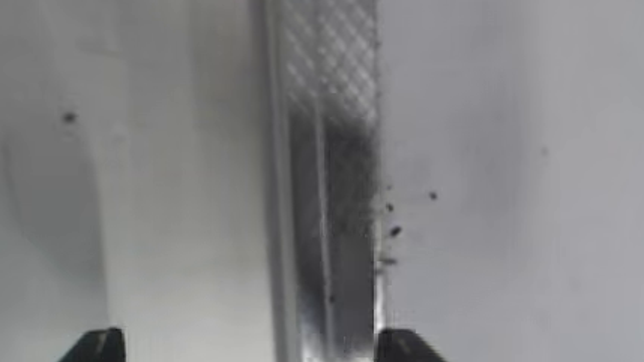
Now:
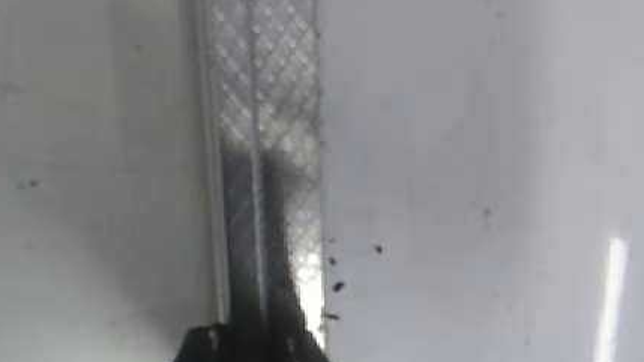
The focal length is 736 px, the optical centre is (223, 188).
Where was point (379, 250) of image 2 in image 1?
[433, 197]
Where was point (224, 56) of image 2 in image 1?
[289, 17]
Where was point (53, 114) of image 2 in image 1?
[137, 74]
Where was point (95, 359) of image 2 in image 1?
[171, 303]
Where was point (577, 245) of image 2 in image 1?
[622, 195]
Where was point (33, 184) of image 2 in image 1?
[119, 138]
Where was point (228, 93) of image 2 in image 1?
[293, 51]
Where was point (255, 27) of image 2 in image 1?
out of view
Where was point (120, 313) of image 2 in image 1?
[195, 259]
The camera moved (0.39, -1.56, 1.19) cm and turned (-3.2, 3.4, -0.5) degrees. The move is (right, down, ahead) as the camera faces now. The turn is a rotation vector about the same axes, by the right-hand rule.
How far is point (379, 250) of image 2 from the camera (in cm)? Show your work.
Match in image 1: (433, 197)
Lens distortion: small
Without the rotation = (433, 197) rotated by (3.2, -3.4, 0.5) degrees = (387, 158)
Parallax in y = 158 - 250 = -92 px
Pixels from centre = 158 - 188 = -30 px
Depth = (focal length · move down - pixels from centre · move ahead) / parallax = (736 · (-1.56) - (-30) · 1.19) / (-92) = (-1148.16 - (-35.7)) / (-92) = -1112.46 / (-92) = 12.1 cm
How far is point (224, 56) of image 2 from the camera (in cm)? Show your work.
Match in image 1: (289, 17)
Lens distortion: small
Without the rotation = (289, 17) rotated by (3.2, -3.4, 0.5) degrees = (247, -26)
Parallax in y = -26 - 56 = -82 px
Pixels from centre = -26 - 188 = -214 px
Depth = (focal length · move down - pixels from centre · move ahead) / parallax = (736 · (-1.56) - (-214) · 1.19) / (-82) = (-1148.16 - (-254.66)) / (-82) = -893.5 / (-82) = 10.9 cm
